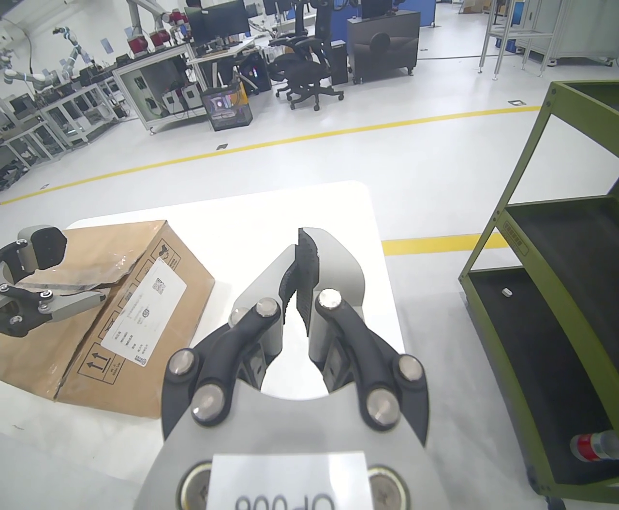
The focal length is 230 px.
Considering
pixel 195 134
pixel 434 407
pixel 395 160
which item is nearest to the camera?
pixel 434 407

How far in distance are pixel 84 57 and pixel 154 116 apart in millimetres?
2238

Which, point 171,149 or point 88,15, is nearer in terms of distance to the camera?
point 171,149

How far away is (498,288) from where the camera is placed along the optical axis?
0.77 metres

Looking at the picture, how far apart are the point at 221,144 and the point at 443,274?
2.43 m

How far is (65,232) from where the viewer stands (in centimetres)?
38.7

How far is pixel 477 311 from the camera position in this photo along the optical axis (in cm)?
75.9

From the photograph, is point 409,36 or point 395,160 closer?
point 395,160

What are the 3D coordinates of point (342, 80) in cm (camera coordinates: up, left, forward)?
(216.0, -54.8, 293.4)

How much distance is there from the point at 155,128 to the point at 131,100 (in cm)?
47.2

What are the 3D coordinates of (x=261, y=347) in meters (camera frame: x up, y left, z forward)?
(-0.035, 0.013, 0.081)

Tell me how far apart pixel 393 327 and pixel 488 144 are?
1929 millimetres

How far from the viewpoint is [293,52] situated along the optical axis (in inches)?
102.48

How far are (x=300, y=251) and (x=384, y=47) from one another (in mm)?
3505

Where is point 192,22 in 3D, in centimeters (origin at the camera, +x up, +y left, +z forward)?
(246.5, 118.3, 238.7)

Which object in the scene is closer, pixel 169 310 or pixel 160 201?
pixel 169 310

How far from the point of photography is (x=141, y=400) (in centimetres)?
28.7

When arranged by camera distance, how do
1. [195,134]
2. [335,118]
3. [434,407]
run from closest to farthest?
[434,407], [335,118], [195,134]

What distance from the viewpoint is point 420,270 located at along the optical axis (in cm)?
102.5

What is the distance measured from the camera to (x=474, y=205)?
1.22 metres

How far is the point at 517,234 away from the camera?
0.56m

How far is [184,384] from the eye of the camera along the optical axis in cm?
6.3

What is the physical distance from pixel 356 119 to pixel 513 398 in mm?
2364
